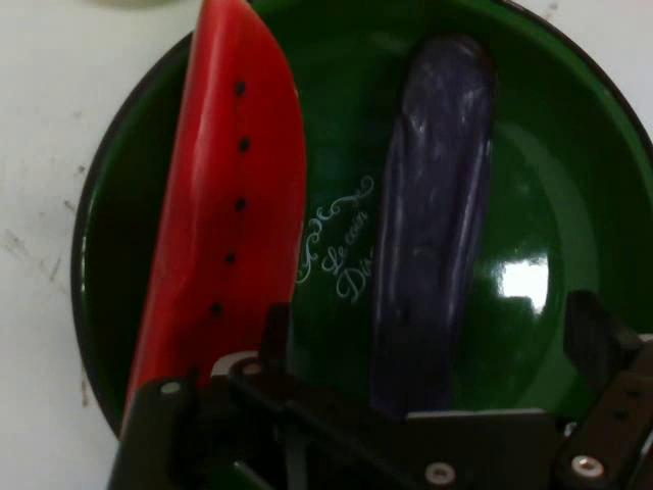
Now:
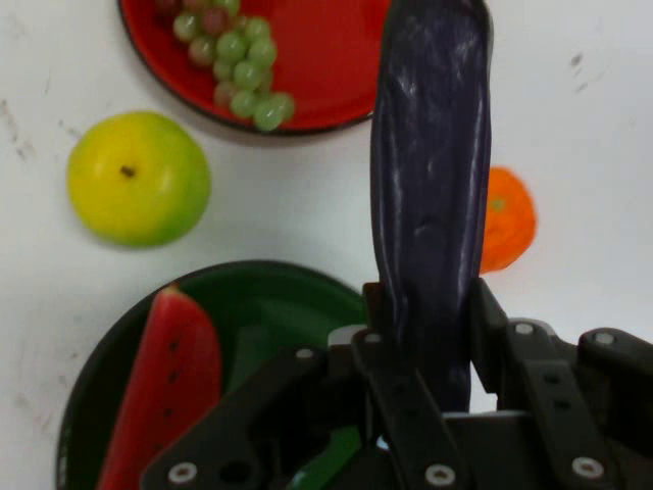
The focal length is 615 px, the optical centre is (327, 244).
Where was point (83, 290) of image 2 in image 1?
[79, 72]
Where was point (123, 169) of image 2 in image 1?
out of view
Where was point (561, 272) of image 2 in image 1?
out of view
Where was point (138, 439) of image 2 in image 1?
[199, 260]
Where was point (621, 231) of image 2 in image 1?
out of view
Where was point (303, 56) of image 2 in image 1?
out of view
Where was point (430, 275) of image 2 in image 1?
moved
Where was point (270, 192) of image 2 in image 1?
out of view
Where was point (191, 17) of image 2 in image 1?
out of view
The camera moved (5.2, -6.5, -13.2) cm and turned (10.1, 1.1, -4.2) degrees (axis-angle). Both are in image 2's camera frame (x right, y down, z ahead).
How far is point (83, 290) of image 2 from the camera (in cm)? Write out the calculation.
Same point in image 1: (79, 72)
Lens distortion: small
With the camera's turn undone = (79, 72) rotated by (-10.1, -1.1, 4.2) degrees = (83, 166)
Disparity in y = 166 - 290 = -124 px
Pixels from centre = 166 - 244 = -78 px
Depth = (focal length * move down - pixels from centre * move ahead) / disparity = (615 * (-6.5) - (-78) * (-13.2)) / (-124) = (-3997.5 - 1029.6) / (-124) = -5027.1 / (-124) = 40.5 cm
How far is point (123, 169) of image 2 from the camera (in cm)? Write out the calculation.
Same point in image 1: out of view, so can't triangulate
Depth by eye ≈ 35.6 cm
